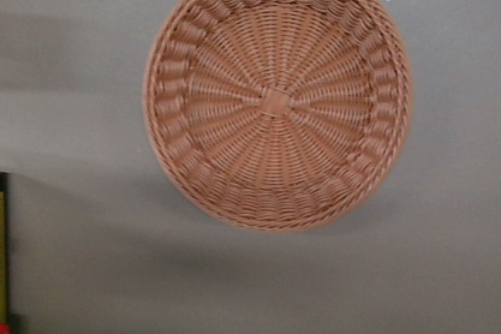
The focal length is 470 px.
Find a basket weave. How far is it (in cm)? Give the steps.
Location: (278, 85)
Edge pixels: (144, 93), (411, 93)
Apparent size = 411 − 144 = 267 px
Actual size ≈ 28.8 cm
Distance = focal length × actual size ÷ apparent size = 470 × 28.8 ÷ 267 = 50.7 cm
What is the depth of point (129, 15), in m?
0.542
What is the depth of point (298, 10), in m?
0.520
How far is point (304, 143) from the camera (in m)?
0.561
